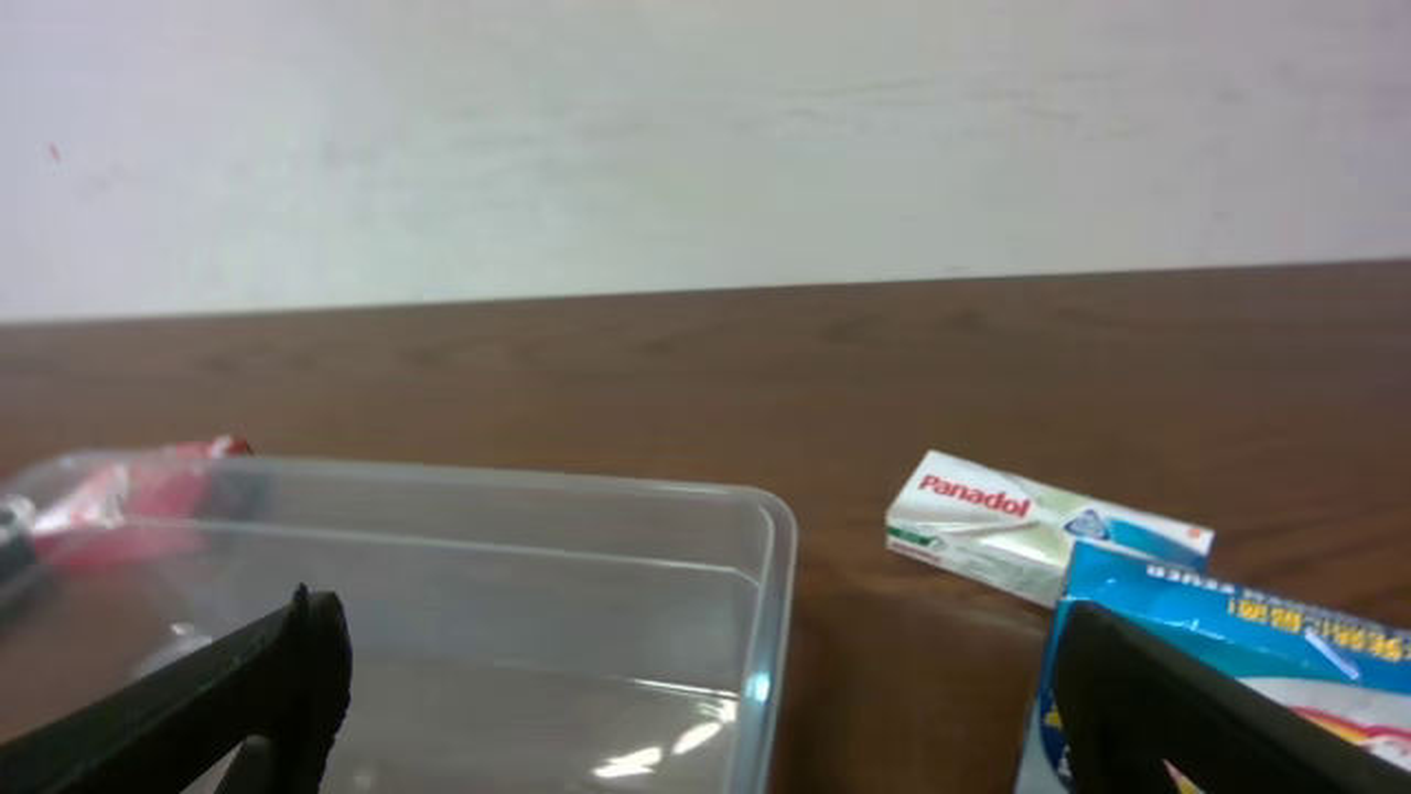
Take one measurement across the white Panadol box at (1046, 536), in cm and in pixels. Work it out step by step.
Physical size: about 5.1 cm
Edges: (1029, 600), (1060, 490)
Size in the image = sqrt((1060 - 1029)^2 + (600 - 490)^2) = 114 px
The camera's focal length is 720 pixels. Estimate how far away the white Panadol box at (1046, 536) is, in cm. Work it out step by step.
Depth = focal length * physical size / size in the image = 720 * 5.1 / 114 = 32.2 cm
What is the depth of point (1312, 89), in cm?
47.3
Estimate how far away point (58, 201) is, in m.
0.67
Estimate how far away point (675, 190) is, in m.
0.57
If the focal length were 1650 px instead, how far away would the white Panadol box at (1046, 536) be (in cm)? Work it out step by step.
Depth = focal length * physical size / size in the image = 1650 * 5.1 / 114 = 73.8 cm
